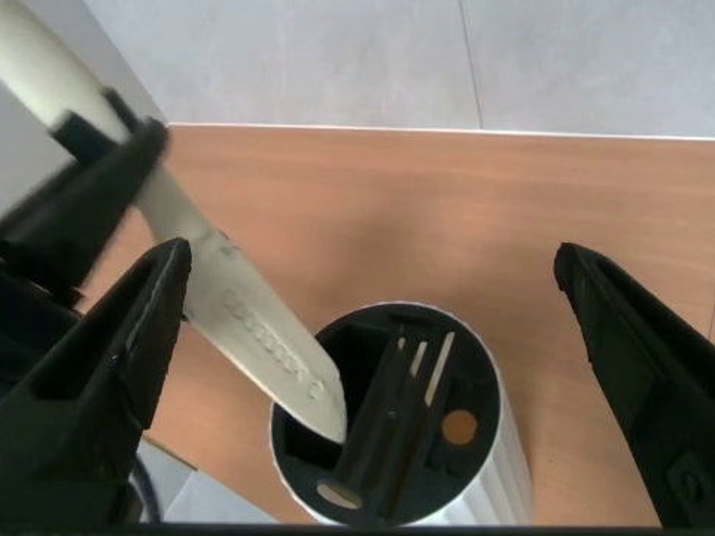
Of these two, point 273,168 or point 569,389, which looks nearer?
point 569,389

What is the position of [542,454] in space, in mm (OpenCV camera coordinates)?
(170, 172, 451)

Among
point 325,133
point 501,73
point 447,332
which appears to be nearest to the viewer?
point 447,332

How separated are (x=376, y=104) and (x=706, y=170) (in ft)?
1.512

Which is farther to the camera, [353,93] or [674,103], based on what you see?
[353,93]

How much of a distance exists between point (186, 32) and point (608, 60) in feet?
2.309

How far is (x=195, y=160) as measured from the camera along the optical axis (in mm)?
1044

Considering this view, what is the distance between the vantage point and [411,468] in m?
0.278

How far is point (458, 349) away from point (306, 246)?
479 millimetres

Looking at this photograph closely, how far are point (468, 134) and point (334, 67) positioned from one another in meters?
0.238

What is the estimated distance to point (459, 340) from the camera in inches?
12.01

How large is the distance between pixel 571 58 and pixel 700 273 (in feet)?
0.923

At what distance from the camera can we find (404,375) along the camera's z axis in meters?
0.308

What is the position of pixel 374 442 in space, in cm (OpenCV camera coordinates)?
(1.0, 10.4, 28.9)

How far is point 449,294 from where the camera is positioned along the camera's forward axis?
60.4 cm

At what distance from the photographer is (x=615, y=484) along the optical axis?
418 mm

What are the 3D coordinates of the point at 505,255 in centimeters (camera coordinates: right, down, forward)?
(18.4, -1.6, 61.2)

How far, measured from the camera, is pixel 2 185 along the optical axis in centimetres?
90.6

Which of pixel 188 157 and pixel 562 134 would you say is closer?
pixel 562 134

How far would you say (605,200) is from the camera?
23.62 inches

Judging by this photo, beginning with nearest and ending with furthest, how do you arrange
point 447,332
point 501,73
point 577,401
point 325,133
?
point 447,332, point 577,401, point 501,73, point 325,133

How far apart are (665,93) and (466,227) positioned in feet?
0.883

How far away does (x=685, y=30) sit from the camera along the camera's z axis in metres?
0.500
